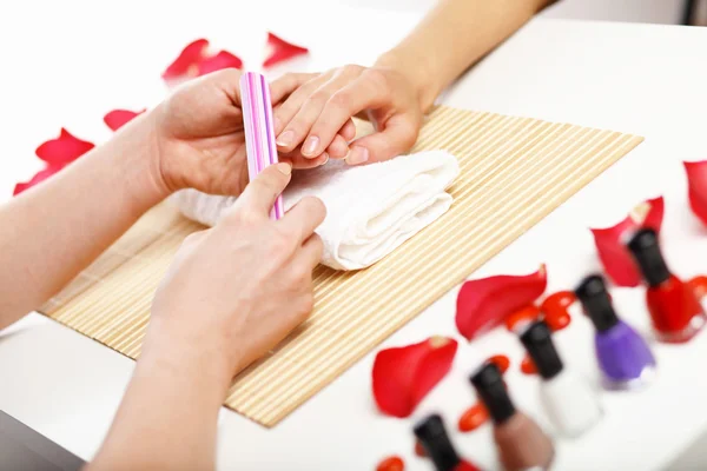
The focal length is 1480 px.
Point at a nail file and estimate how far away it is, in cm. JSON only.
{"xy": [258, 128], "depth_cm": 102.8}
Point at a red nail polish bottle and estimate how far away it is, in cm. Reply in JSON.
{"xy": [666, 292], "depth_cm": 83.3}
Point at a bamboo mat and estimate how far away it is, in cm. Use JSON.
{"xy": [378, 291], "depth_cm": 96.8}
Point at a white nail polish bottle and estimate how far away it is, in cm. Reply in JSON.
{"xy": [560, 385], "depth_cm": 79.6}
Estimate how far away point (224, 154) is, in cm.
113.0
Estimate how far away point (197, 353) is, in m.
0.893
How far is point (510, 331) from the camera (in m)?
0.890
